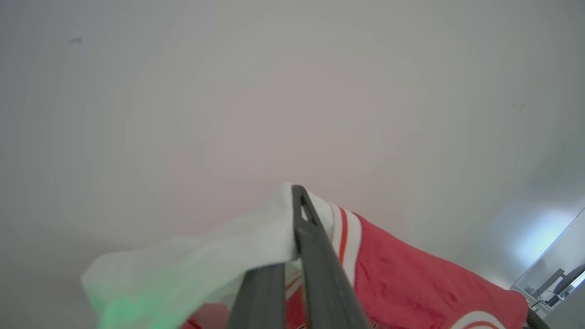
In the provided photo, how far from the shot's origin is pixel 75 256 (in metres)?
0.22

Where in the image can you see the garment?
[411, 278]
